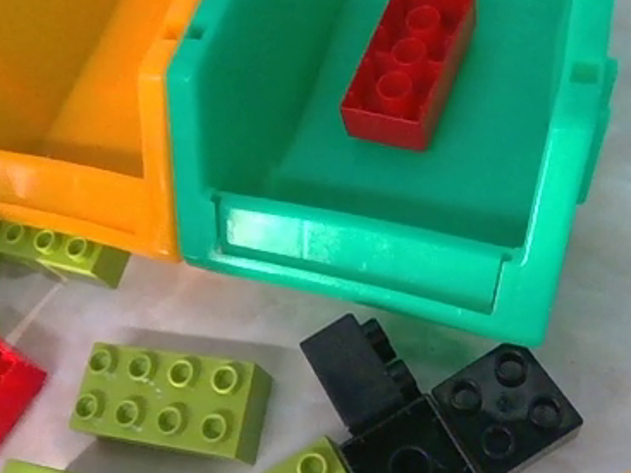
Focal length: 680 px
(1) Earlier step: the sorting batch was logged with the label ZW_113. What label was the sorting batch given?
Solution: ZW_113
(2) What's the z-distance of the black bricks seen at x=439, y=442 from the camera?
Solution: 8 in
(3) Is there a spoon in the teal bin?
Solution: No, there is no spoon in the teal bin.
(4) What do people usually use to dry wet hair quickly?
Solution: A hair dryer
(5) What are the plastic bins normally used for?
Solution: They are used for storing and sorting small items.
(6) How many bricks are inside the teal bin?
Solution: Just one
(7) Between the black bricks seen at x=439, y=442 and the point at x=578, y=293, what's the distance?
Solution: 3 in
